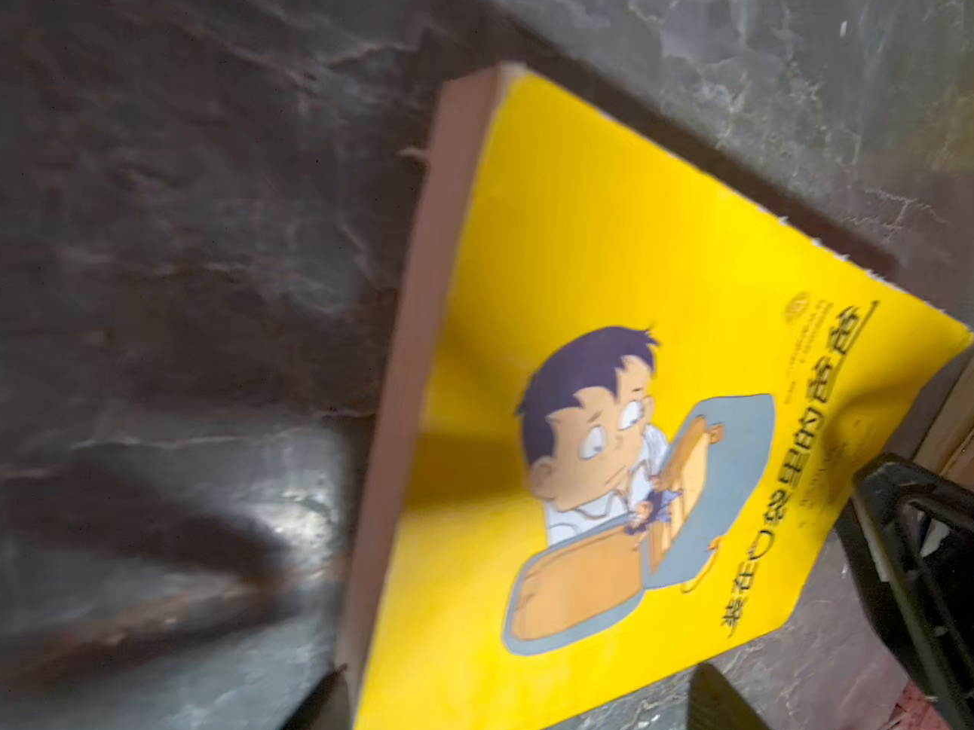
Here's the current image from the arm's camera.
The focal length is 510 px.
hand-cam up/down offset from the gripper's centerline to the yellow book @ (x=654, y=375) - up: 4.0 cm
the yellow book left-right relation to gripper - right
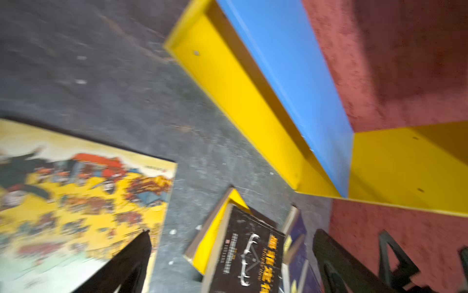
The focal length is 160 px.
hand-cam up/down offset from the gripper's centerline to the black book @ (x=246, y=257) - down: 24.5 cm
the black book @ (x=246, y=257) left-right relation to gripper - right
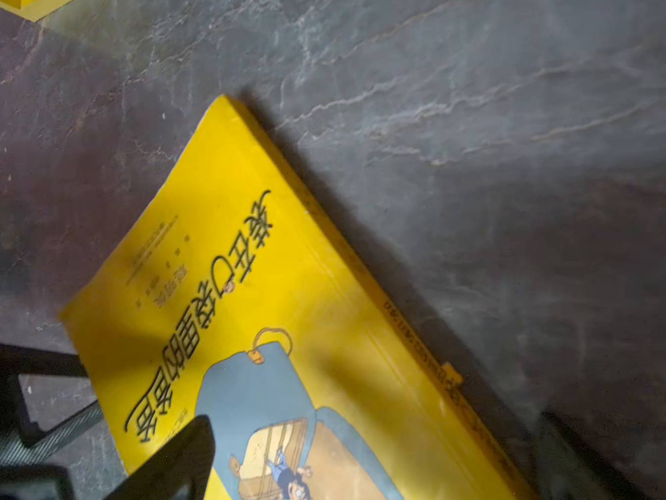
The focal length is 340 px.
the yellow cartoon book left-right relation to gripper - left
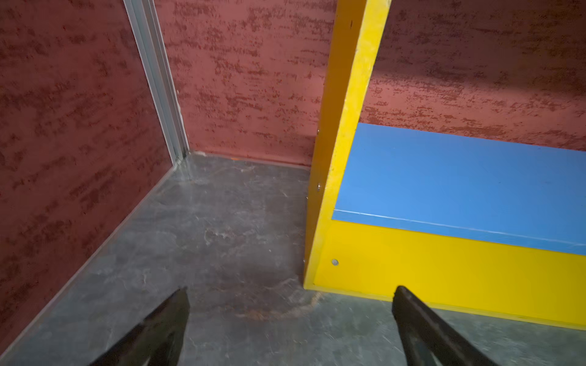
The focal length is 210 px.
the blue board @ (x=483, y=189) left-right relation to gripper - right
